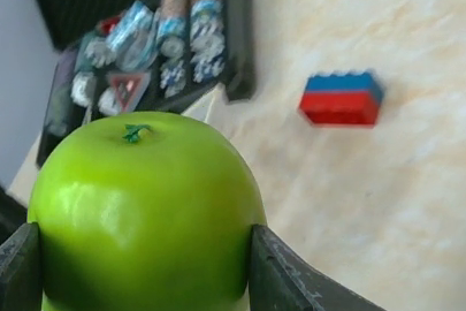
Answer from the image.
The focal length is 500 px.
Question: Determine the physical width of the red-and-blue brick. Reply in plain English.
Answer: Around 46 millimeters across.

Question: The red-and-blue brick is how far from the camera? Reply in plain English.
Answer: About 443 millimeters from the camera.

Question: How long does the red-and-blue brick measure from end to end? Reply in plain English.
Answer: 71 millimeters end to end.

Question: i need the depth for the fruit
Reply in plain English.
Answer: Estimated at 124 millimeters.

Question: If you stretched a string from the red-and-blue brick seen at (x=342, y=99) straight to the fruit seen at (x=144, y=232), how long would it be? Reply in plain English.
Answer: It comes to 366 millimeters.

